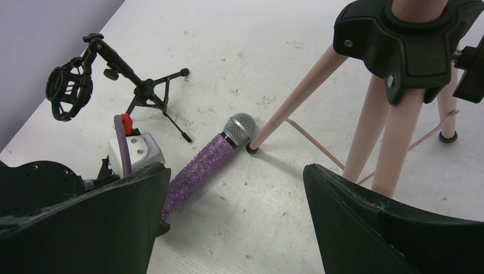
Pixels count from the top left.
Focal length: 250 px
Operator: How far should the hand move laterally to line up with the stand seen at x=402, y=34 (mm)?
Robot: Roughly 78 millimetres right.
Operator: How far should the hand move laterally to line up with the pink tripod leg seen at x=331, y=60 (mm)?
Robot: Roughly 59 millimetres right.
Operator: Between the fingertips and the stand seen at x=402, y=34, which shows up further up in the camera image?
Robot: In the camera image, the stand seen at x=402, y=34 appears further up.
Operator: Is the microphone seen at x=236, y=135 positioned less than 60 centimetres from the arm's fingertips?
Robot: yes
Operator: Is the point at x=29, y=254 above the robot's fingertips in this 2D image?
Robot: No.
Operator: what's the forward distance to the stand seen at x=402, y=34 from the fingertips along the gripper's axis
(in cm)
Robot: The stand seen at x=402, y=34: 2.6 centimetres.
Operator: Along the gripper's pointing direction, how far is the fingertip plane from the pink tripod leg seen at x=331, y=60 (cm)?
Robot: That'd be 5.0 centimetres.
